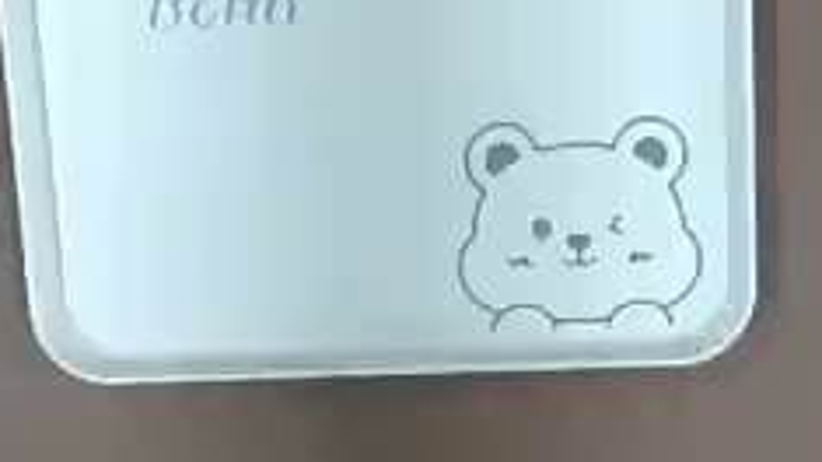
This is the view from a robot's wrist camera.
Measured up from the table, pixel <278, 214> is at 0 mm.
